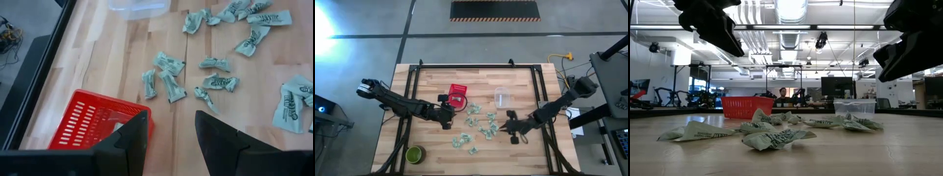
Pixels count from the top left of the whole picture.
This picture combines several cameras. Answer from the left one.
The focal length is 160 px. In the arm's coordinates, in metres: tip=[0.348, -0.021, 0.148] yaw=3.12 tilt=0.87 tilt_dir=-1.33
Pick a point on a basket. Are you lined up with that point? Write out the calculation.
Basket: at (98, 121)
Going straight down, the gripper lands at: (193, 145)
Gap right in the picture ≈ -0.171 m
Gap up in the picture ≈ 0.049 m
Picture right, in the arm's axes = (cos(yaw), sin(yaw)) = (cos(3.12), sin(3.12)) = (-1.000, 0.022)
Picture up, in the arm's axes = (-sin(yaw), cos(yaw)) = (-0.022, -1.000)
Move = gap right · picture right + gap up · picture up = -0.171 · (-1.000, 0.022) + 0.049 · (-0.022, -1.000) = (0.170, -0.053) m
Goal = tip + move = (0.348, -0.021) + (0.170, -0.053) = (0.518, -0.074) m
Length of the move = √(0.170² + (-0.053)²) = 0.178 m
Lined up (within 0.02 m)? 0.178 ≥ 0.02, so no
